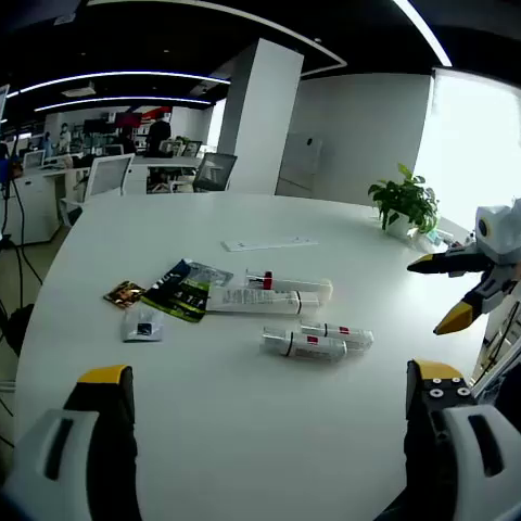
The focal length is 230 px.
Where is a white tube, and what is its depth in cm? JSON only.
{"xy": [223, 299], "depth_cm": 36.5}
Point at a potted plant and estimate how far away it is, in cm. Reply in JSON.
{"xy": [406, 205], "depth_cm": 92.0}
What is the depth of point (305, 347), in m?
0.289
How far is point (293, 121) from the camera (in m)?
3.535
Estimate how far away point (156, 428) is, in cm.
16.6
